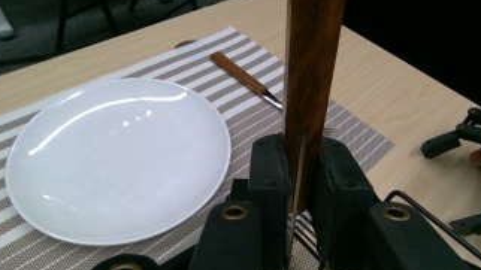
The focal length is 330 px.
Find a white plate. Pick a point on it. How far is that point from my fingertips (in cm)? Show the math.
Where the fingertips would meet: at (298, 169), depth ≈ 11.4 cm
White plate: at (120, 155), depth ≈ 32.2 cm
Forward = object depth − fingertip depth = 32.2 − 11.4 = 20.8 cm
Right of the fingertips ≈ -15.9 cm
Down from the fingertips ≈ 0.0 cm
Distance = √(forward² + right² + down²) = √(20.8² + (-15.9)² + 0.0²) = 26.2 cm
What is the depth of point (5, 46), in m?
1.344
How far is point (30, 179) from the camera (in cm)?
28.6
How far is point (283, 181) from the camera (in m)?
0.079
